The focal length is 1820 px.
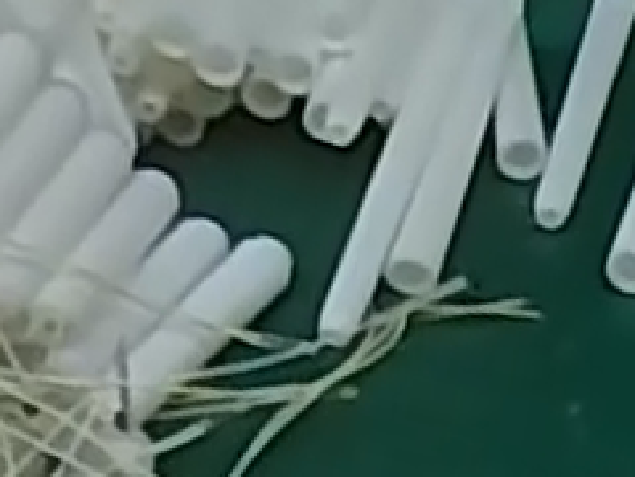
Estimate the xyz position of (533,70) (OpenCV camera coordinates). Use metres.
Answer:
(0.080, -0.062, 0.673)

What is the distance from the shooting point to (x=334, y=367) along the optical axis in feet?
1.845

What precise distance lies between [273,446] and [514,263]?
0.111 metres

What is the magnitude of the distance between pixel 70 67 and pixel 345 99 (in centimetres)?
9.3

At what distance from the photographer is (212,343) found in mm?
572

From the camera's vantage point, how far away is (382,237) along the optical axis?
60.0 centimetres

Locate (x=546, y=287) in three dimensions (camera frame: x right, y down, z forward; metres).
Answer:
(0.074, 0.016, 0.583)

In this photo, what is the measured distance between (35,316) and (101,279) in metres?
0.028

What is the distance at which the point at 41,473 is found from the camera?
501 mm

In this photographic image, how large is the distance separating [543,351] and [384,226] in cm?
7.4

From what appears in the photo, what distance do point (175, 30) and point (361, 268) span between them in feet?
0.374

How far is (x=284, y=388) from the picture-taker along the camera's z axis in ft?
1.809

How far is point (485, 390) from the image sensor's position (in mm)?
551

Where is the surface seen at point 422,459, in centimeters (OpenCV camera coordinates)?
(3.0, 6.4, 52.9)

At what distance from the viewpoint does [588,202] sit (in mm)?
611

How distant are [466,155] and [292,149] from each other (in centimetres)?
6.1

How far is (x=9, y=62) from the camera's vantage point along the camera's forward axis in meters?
0.591

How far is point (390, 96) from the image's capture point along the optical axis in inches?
24.88
